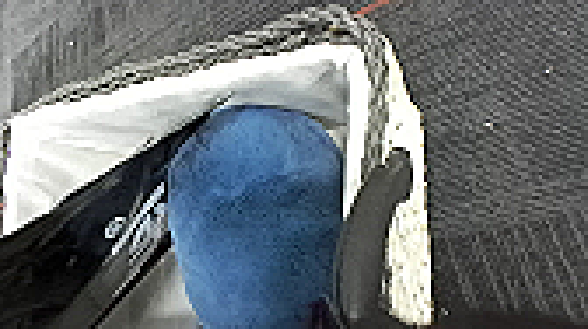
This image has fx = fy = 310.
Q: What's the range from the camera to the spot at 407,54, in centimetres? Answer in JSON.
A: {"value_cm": 29.3}
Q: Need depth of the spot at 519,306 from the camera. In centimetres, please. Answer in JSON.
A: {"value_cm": 23.2}
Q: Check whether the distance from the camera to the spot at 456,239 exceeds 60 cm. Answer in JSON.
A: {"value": false}
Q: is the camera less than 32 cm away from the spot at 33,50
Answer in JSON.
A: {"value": false}
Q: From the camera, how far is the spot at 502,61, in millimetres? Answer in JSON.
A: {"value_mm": 257}
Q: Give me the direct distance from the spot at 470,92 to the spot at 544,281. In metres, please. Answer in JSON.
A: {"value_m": 0.159}
